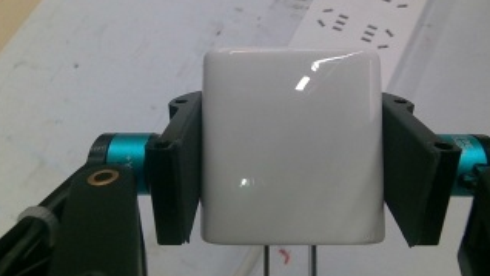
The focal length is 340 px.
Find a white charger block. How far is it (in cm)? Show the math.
Position in the image: (291, 100)
Edge pixels: (292, 50), (292, 244)
Size in pixels = 244 - 50 = 194 px
Actual size ≈ 5.3 cm
Depth = focal length * actual size / size in pixels = 340 * 5.3 / 194 = 9.3 cm
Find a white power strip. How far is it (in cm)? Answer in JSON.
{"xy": [367, 6], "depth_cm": 27.8}
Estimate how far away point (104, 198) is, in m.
0.065
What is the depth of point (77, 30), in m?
0.350
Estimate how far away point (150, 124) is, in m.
0.302
